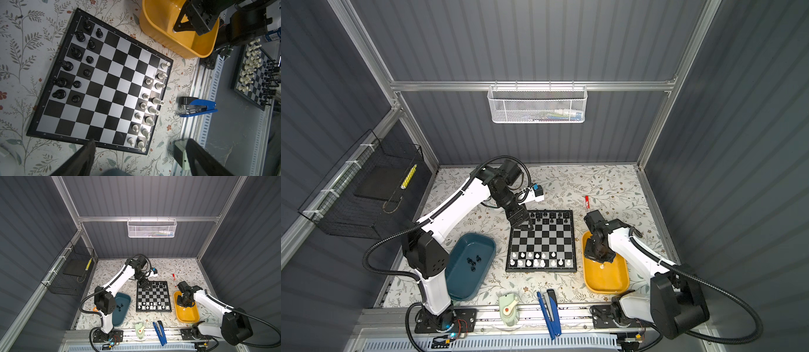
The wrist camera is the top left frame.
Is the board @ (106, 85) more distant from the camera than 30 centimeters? No.
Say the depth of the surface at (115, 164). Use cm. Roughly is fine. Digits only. 27
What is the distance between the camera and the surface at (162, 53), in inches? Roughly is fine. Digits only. 13
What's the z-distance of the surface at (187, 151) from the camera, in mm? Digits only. 91
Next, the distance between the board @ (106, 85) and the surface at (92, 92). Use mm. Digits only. 35
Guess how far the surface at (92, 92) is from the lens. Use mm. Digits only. 240
